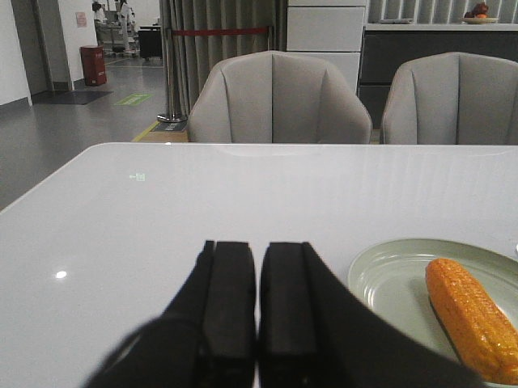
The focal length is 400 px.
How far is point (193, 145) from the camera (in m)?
0.856
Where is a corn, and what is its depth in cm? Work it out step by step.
Location: (482, 335)
Edge pixels: (450, 340), (497, 306)
Apparent size = sqrt((497 - 450)^2 + (340 - 306)^2) = 58 px
True size: about 4.5 cm
Distance = focal length * true size / apparent size = 400 * 4.5 / 58 = 31.0 cm
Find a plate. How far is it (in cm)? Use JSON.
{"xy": [385, 276], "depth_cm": 41.3}
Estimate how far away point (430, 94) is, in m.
1.131
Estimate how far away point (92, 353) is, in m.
0.336
